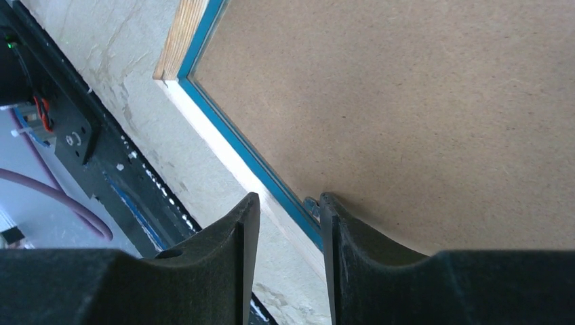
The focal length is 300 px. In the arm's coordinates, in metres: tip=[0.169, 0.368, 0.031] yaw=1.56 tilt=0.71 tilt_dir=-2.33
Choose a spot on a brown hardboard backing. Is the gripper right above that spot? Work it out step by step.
Brown hardboard backing: at (398, 101)
Where the gripper would land: (303, 186)
Offset right in the picture ≈ 0.043 m
Offset up in the picture ≈ 0.051 m
Picture right, in the arm's axes = (cos(yaw), sin(yaw)) = (cos(1.56), sin(1.56)) = (0.011, 1.000)
Picture up, in the arm's axes = (-sin(yaw), cos(yaw)) = (-1.000, 0.011)
Move = offset right * picture right + offset up * picture up = 0.043 * (0.011, 1.000) + 0.051 * (-1.000, 0.011) = (-0.051, 0.044) m
New position = tip + move = (0.169, 0.368) + (-0.051, 0.044) = (0.118, 0.412) m
Distance to move = sqrt((-0.051)^2 + 0.044^2) = 0.067 m
Lined up (within 0.02 m)? 0.067 >= 0.02, so no
